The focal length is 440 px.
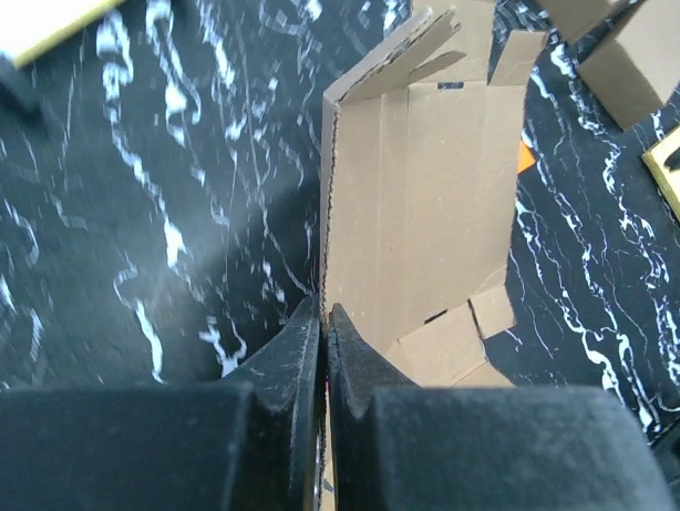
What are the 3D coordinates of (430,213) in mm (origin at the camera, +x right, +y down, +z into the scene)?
(63, -29, 307)

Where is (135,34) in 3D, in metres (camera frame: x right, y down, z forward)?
(-0.152, -0.164, 0.317)

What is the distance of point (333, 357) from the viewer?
95mm

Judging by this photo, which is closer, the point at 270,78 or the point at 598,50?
the point at 270,78

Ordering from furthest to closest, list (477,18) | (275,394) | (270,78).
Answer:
1. (270,78)
2. (477,18)
3. (275,394)

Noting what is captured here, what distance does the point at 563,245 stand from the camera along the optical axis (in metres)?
0.45

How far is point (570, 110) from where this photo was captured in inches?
19.72

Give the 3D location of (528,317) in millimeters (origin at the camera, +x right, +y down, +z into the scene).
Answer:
(178, 59, 413)

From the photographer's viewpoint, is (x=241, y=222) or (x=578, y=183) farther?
(x=578, y=183)

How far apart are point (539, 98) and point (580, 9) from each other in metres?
0.11

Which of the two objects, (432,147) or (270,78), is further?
(270,78)

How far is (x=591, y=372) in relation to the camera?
43.2 centimetres

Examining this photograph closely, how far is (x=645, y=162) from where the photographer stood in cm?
53.4

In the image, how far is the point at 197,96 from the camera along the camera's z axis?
0.33m

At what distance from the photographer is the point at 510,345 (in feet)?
1.30

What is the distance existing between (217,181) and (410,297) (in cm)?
16.6

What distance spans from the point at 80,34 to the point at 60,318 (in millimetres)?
200

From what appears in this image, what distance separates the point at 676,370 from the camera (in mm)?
483

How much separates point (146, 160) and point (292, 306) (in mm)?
148

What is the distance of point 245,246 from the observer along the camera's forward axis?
31.8 centimetres

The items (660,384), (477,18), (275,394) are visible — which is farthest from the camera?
(660,384)

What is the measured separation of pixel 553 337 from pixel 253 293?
0.29 meters

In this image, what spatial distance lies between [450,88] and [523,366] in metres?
0.26
